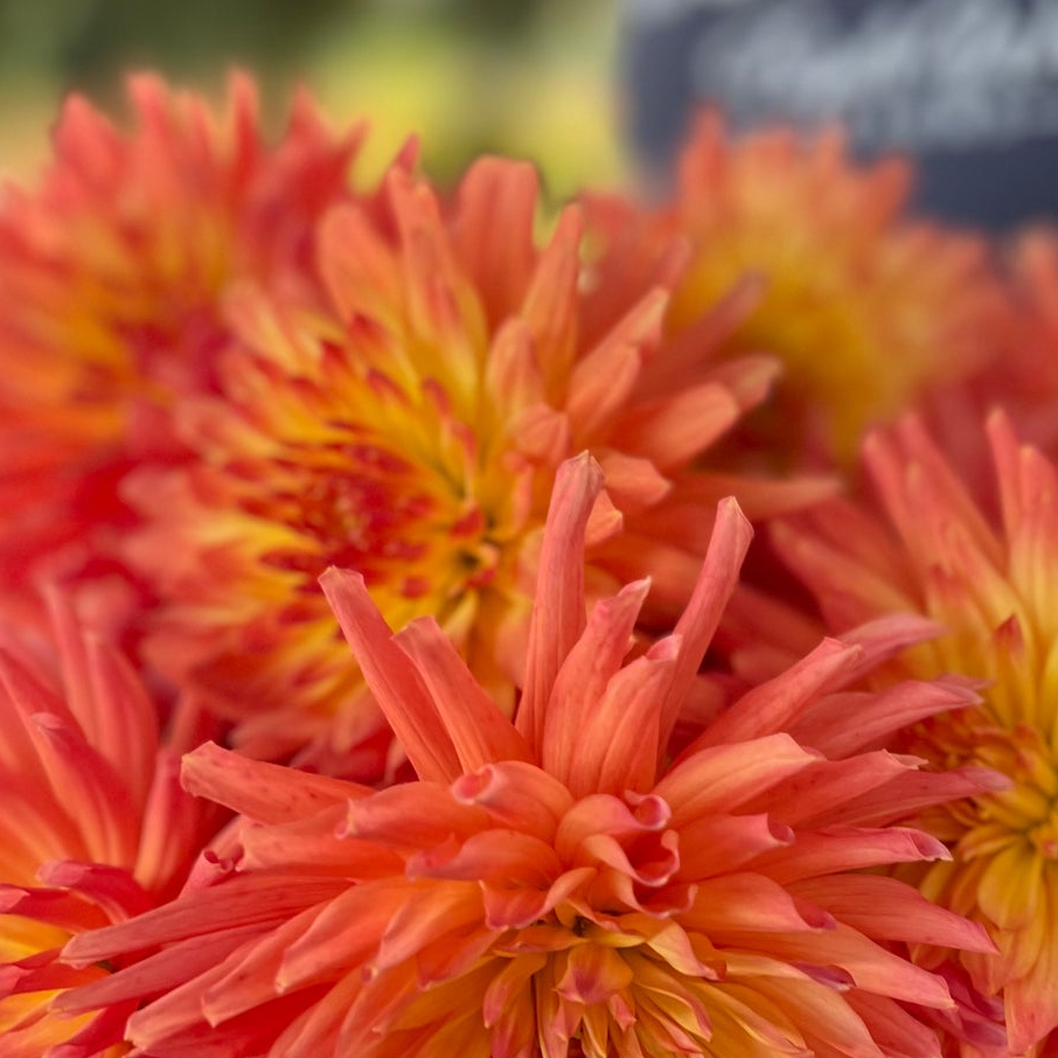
### Guess how far the dahlia bloom seen at (565, 948) is from the lens. Report lengths in centimeters.
Approximately 43.0 cm.

